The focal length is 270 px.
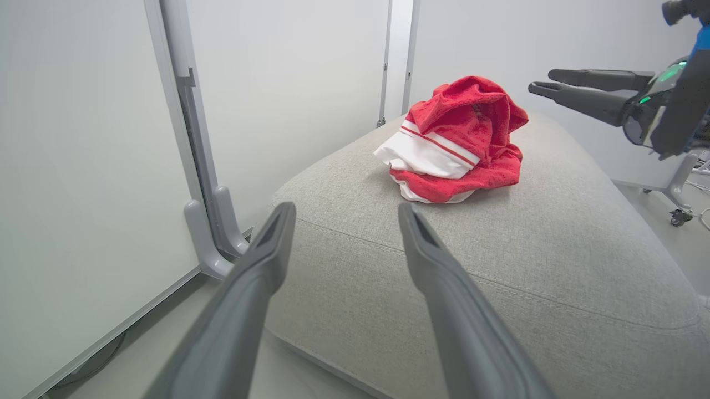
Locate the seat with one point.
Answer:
(527, 250)

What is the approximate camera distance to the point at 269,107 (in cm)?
72.5

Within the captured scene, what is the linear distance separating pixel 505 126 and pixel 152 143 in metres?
0.57

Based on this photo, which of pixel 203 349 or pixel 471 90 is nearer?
pixel 203 349

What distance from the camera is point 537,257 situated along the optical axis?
0.27 metres

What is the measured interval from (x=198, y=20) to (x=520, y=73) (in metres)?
1.23

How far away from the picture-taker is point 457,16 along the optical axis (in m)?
1.19

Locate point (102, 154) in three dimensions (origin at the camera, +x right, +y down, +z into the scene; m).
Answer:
(-0.398, -0.058, 0.408)

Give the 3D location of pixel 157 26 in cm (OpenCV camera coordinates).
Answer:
(-33.6, -27.8, 43.9)

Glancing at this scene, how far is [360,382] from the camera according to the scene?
1.298ft

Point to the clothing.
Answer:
[460,138]

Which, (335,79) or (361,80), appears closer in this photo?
(335,79)

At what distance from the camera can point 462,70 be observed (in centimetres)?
126.2

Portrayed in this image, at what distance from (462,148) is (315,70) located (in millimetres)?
703

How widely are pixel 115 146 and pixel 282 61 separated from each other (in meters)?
0.46

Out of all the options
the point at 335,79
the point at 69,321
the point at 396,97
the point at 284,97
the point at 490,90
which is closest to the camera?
the point at 490,90

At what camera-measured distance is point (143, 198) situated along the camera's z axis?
482 millimetres

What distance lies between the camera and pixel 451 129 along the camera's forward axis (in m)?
0.33

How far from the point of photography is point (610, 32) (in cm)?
97.5
